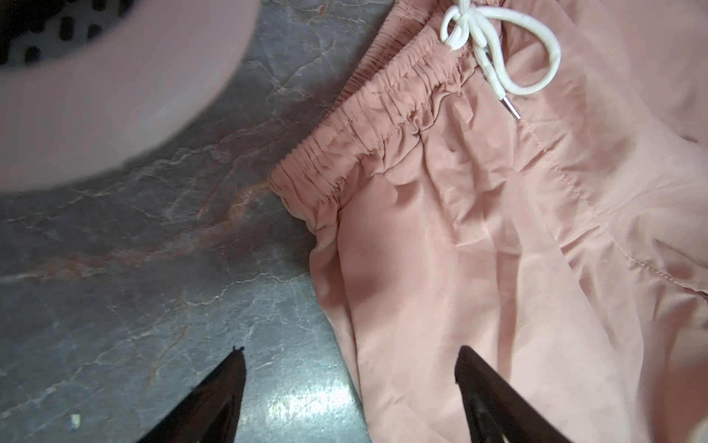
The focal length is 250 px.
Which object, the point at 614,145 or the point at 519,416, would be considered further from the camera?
the point at 614,145

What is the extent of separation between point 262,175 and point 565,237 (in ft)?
0.69

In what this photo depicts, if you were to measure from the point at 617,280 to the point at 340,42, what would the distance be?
25.8 centimetres

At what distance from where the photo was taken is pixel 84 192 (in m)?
0.12

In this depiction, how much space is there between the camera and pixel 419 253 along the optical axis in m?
0.14

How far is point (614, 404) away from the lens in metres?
0.18

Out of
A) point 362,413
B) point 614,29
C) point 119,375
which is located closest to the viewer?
point 119,375

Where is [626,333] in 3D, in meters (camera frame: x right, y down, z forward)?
(0.209, 0.081, 0.189)

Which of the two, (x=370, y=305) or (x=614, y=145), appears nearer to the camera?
(x=370, y=305)

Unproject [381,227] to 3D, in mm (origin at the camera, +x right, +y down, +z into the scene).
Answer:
(16, 4, 135)

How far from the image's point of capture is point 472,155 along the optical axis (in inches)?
6.01

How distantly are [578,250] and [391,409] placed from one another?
16.8 cm

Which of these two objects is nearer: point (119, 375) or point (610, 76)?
point (119, 375)

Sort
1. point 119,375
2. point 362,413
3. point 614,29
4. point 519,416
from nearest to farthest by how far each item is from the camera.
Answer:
point 519,416 → point 119,375 → point 362,413 → point 614,29

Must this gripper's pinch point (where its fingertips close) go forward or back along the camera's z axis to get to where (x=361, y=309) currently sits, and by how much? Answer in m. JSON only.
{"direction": "forward", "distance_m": 0.035}

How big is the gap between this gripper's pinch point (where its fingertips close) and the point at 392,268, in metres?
0.05

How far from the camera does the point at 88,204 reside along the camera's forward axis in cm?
11.6

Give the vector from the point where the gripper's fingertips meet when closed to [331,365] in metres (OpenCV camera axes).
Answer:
(-0.011, 0.031, 0.055)

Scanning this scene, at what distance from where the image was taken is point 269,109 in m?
0.14

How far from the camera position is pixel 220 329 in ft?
0.43

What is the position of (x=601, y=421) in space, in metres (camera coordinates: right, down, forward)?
(0.176, 0.133, 0.175)

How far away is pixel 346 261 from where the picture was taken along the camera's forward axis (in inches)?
5.22

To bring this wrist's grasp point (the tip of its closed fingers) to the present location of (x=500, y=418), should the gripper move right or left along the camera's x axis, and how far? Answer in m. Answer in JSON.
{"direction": "right", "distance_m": 0.042}

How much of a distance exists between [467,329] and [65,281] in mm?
208

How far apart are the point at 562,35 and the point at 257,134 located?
0.21 metres

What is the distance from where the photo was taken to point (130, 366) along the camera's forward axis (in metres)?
0.12

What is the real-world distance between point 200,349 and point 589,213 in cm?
26.3
